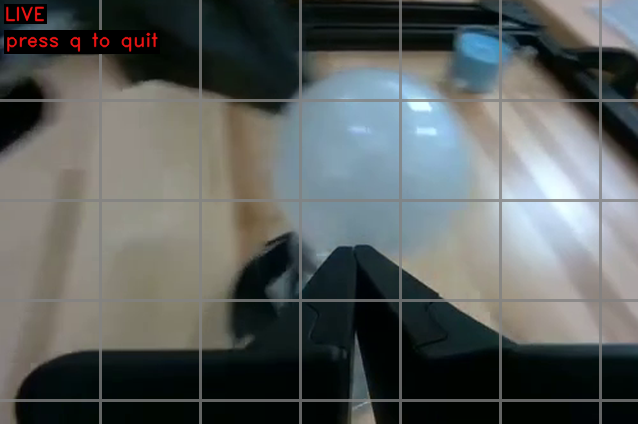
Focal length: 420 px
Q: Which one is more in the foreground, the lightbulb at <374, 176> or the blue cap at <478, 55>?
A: lightbulb
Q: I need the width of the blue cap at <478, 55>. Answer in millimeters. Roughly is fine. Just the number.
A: 46
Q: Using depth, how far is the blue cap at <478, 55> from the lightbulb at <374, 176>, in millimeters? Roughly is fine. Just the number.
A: 297
